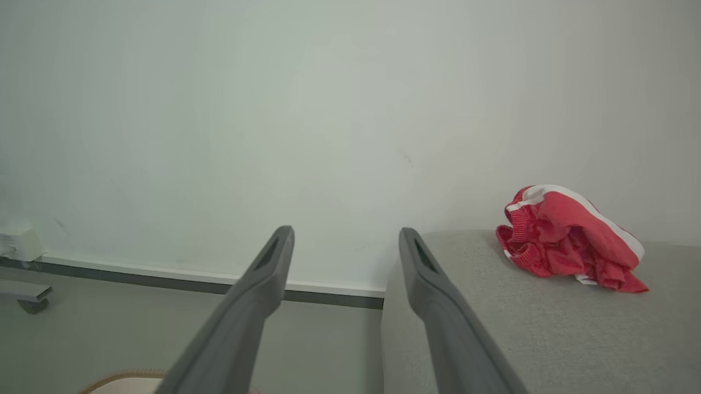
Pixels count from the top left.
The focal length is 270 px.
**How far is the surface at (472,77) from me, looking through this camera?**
50.7 cm.

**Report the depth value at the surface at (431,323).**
7.4 cm.

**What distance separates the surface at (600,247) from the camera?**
28.9 cm.

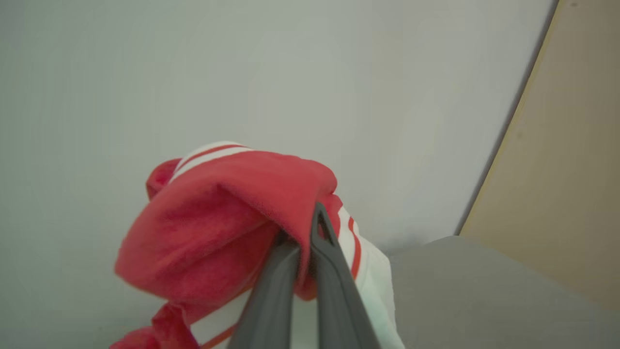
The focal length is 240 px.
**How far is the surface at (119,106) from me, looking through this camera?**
25.3 cm.

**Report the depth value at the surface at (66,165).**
24.8 cm.

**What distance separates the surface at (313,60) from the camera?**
34.3 cm.

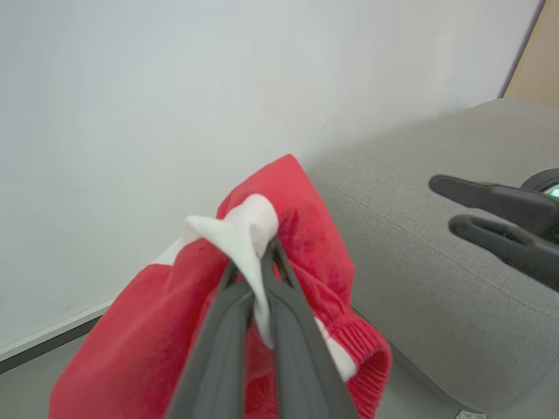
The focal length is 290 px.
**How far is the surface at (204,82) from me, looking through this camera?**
53.8 cm.

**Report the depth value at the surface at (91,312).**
60.7 cm.

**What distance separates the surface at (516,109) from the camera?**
87.7 cm.

